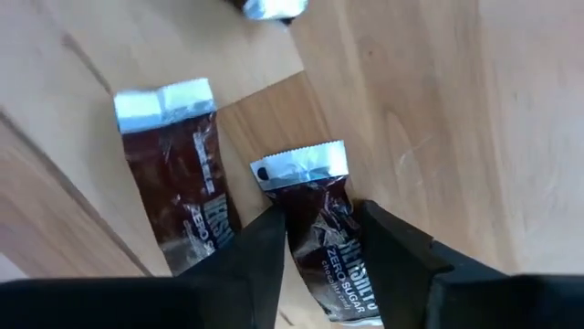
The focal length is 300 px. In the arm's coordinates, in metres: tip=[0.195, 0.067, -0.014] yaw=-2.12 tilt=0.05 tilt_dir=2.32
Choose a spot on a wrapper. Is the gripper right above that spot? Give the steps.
Wrapper: pixel (167, 126)
Spot straight below the gripper: (325, 215)
Error right in the image: about -0.048 m
Error up in the image: about 0.036 m
Image right, in the arm's axes = (cos(yaw), sin(yaw)) = (cos(-2.12), sin(-2.12)) = (-0.522, -0.853)
Image up, in the arm's axes = (-sin(yaw), cos(yaw)) = (0.853, -0.522)
Move = error right * image right + error up * image up = -0.048 * (-0.522, -0.853) + 0.036 * (0.853, -0.522) = (0.056, 0.022) m
New position = tip + move = (0.195, 0.067) + (0.056, 0.022) = (0.251, 0.089) m
Length of the move = sqrt(0.056^2 + 0.022^2) = 0.060 m
Lined up (within 0.02 m)? 0.060 >= 0.02, so no
